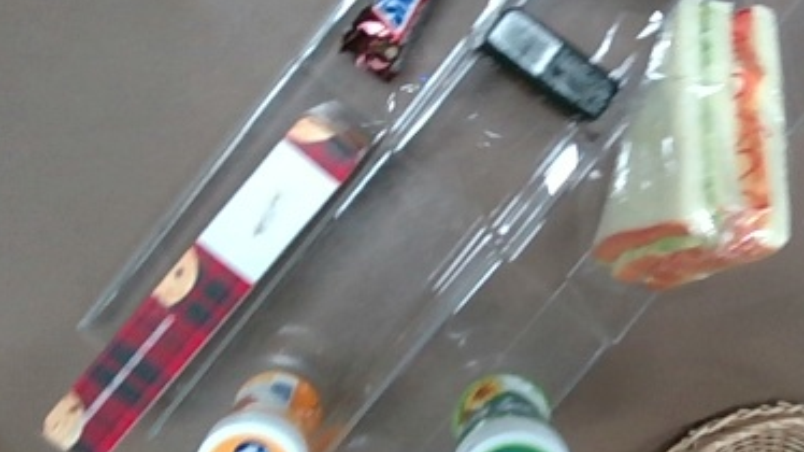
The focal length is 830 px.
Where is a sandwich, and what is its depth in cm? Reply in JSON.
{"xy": [704, 143], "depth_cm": 34.9}
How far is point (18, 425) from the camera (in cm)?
57.2
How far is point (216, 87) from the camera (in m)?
0.547
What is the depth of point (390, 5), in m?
0.500
